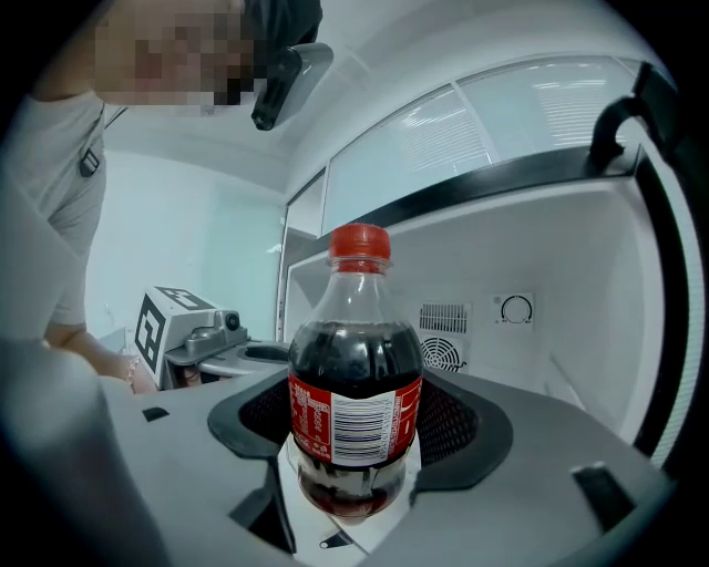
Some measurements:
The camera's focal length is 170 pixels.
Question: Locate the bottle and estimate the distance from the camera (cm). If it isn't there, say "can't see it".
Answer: (356, 381), 6.4 cm

